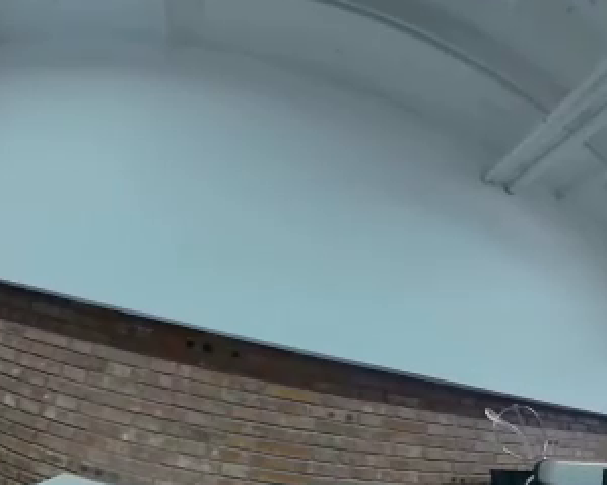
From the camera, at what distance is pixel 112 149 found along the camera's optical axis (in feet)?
4.587

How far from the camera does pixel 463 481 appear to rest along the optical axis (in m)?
1.083

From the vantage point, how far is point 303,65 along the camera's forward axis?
6.332ft

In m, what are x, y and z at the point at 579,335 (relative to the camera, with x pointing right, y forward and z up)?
(1.847, 1.560, -0.488)

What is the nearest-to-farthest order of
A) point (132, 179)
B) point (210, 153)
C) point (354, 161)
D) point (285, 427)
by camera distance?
point (285, 427), point (132, 179), point (210, 153), point (354, 161)

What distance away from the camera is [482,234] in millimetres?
1672

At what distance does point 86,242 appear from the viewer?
115.2cm

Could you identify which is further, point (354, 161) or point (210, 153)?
point (354, 161)

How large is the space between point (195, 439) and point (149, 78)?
1901 mm

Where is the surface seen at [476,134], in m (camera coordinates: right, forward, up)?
(1.153, 2.007, 0.793)

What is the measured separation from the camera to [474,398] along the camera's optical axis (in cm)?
131.8

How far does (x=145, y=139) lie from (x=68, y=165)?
386 mm

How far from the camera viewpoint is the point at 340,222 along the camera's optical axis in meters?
1.449

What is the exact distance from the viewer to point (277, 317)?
116.7 centimetres

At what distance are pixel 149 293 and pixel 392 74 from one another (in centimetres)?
180.5

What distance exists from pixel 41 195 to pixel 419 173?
1.907 metres

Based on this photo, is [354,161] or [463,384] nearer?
[463,384]

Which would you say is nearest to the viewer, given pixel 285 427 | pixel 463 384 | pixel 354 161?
pixel 285 427

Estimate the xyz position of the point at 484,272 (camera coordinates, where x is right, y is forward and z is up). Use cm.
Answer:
(98.5, 154.5, -12.2)

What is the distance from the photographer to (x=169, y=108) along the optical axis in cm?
158.3

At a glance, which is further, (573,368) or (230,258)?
(573,368)

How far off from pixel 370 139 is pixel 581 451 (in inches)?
97.58

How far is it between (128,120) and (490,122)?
2.116 metres
